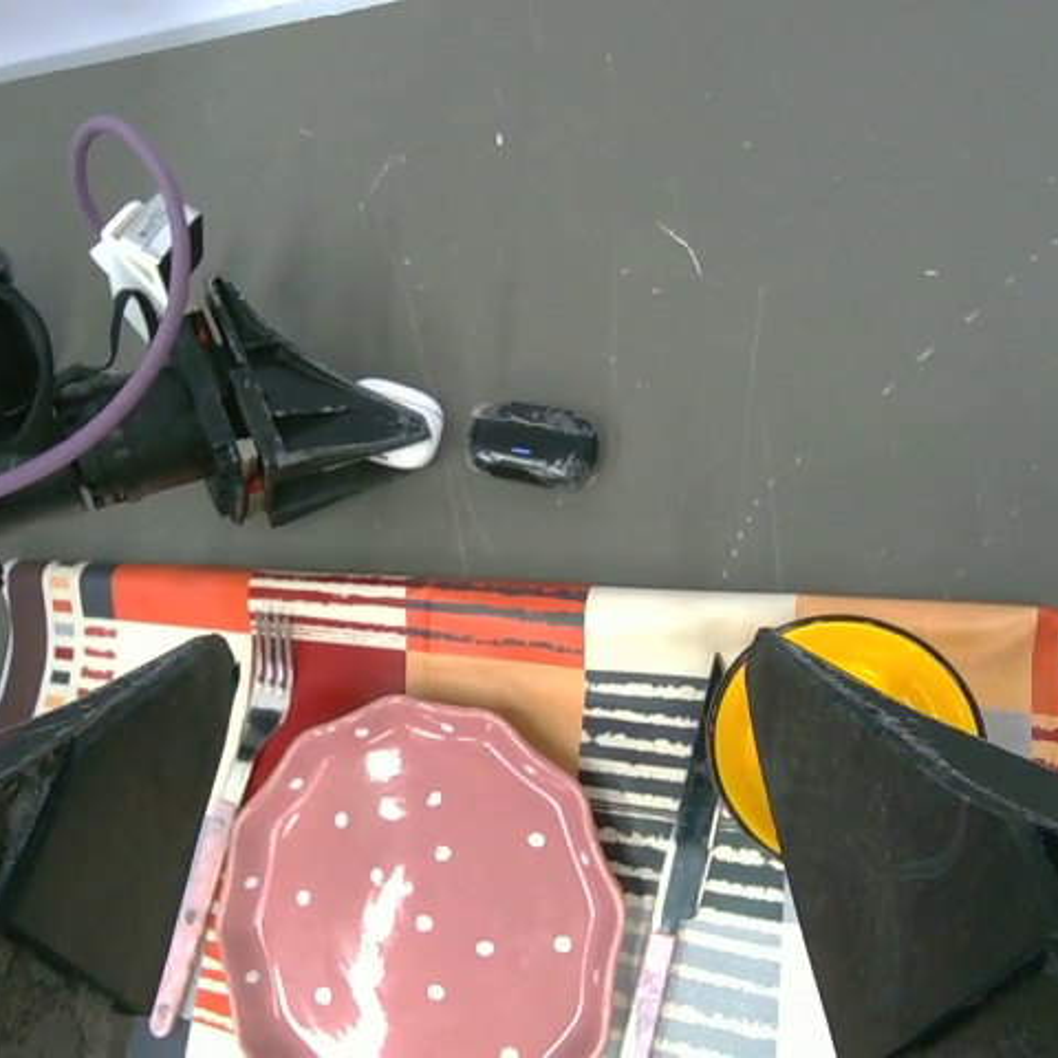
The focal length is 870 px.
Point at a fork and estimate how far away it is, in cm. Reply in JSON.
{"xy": [274, 677], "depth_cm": 45.4}
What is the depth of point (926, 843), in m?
0.088
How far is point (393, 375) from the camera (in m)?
0.486
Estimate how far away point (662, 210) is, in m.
0.460
